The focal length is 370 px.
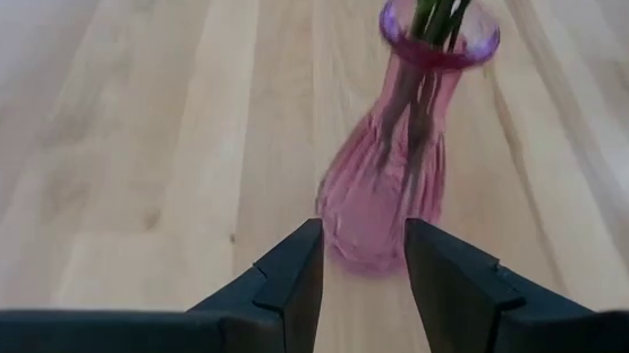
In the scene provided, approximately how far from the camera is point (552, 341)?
0.045 meters

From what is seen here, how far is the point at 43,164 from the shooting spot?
0.251 meters

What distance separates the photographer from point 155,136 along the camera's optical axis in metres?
0.264

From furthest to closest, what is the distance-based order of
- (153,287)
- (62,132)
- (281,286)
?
(62,132), (153,287), (281,286)

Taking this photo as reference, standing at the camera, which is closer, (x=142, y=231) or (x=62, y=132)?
(x=142, y=231)

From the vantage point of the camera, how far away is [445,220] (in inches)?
9.11

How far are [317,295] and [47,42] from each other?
34.5cm

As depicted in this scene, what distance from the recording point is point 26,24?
325 mm

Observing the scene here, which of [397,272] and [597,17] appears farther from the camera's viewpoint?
[597,17]

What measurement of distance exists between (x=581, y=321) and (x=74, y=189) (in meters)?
0.273

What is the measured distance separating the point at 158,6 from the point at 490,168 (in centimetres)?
31.9

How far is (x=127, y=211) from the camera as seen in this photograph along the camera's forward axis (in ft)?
0.768

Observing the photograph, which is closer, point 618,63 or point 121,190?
point 121,190

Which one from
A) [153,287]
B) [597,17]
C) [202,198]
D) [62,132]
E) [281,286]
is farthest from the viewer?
[597,17]

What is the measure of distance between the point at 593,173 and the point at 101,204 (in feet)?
1.095

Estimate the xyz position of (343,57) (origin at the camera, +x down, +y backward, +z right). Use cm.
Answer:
(-10.1, -30.9, 2.5)

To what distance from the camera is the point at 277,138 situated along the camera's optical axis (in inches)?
10.40

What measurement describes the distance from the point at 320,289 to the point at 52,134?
25.8 cm

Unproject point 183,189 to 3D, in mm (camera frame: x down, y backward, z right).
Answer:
(8, -242, -85)

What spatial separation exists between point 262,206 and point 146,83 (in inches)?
5.69

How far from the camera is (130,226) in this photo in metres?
0.228

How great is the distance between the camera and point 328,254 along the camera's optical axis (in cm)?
21.9

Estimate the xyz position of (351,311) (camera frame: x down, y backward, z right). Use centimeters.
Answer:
(7.5, -20.2, 2.1)
